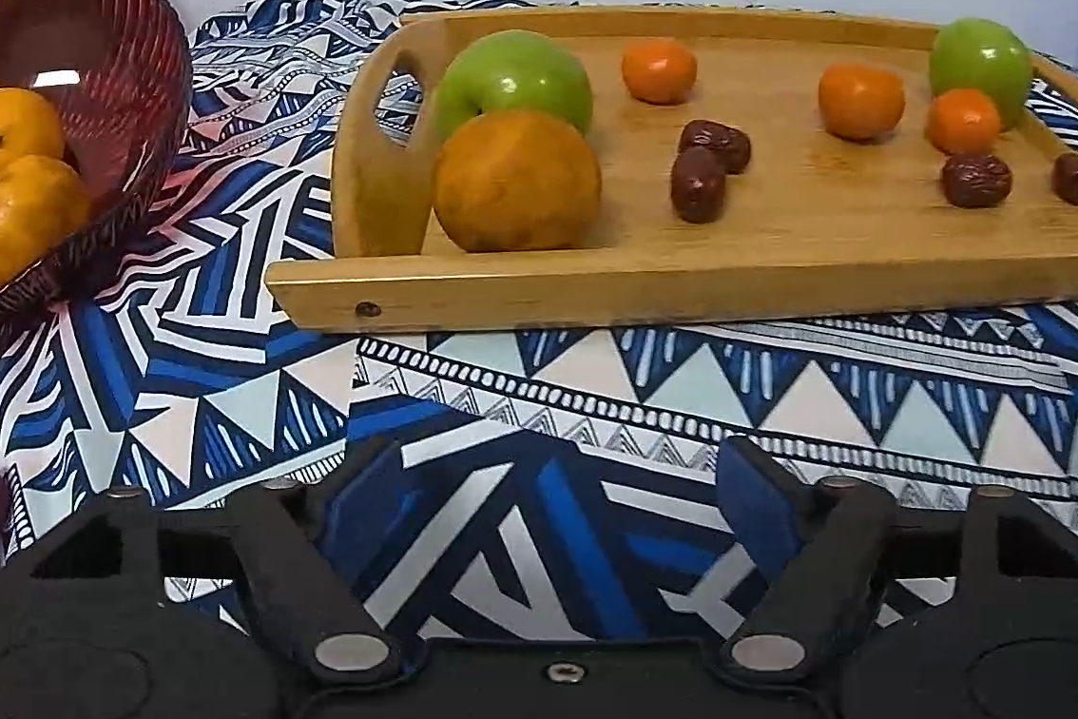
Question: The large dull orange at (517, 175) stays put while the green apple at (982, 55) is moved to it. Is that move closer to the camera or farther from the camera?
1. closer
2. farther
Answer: 1

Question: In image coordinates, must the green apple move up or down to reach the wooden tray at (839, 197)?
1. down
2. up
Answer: 1

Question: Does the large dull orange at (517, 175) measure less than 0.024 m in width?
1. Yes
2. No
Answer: 2

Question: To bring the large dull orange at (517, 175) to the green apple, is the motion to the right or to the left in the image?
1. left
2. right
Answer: 2

